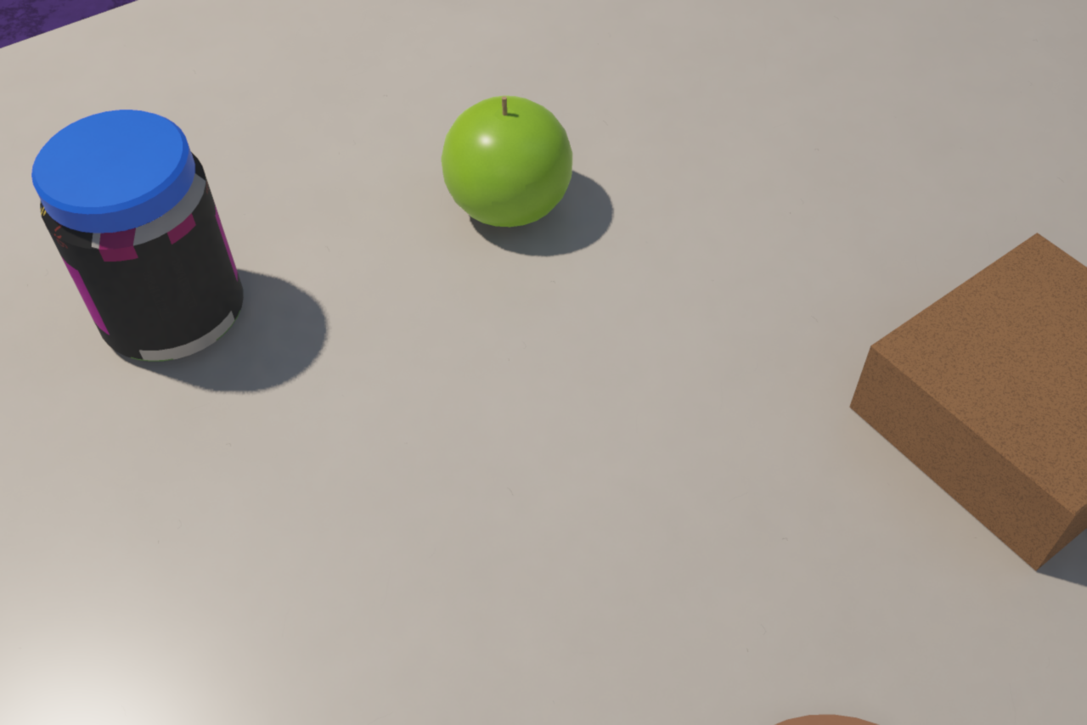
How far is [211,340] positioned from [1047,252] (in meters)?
0.394

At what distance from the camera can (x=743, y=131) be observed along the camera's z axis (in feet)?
2.111

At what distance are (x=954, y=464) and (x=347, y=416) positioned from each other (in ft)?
0.885

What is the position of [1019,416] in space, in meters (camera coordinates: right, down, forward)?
(0.195, 0.022, 0.462)

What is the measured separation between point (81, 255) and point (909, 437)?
36.7 cm

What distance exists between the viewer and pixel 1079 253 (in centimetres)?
58.2

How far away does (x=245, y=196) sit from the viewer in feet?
2.016

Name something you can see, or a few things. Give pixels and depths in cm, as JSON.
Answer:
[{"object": "box", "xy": [995, 396], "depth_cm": 46.9}]

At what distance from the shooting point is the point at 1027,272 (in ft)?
1.678

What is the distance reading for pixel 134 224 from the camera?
473 mm

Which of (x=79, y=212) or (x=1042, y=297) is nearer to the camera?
(x=79, y=212)

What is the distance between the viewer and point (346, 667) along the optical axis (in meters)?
0.448

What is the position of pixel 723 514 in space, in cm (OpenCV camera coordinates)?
(7.8, 6.6, 48.9)

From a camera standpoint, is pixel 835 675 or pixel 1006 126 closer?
pixel 835 675

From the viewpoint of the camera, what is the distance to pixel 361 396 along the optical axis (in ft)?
1.740

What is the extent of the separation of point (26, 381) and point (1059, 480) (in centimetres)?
46.1

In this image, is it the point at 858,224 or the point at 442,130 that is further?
the point at 442,130

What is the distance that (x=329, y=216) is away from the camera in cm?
60.5
